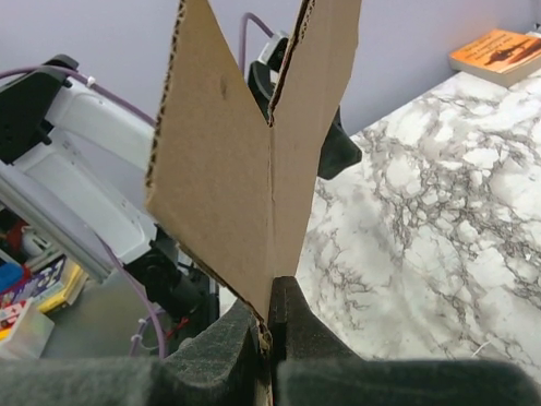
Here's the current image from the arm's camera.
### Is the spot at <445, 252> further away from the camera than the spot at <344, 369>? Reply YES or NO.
YES.

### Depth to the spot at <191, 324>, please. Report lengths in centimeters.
66.6 cm.

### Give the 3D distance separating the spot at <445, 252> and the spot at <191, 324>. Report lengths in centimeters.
39.3 cm.

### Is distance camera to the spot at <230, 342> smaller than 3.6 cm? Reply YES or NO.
NO.

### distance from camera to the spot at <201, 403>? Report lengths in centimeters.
4.3 cm.

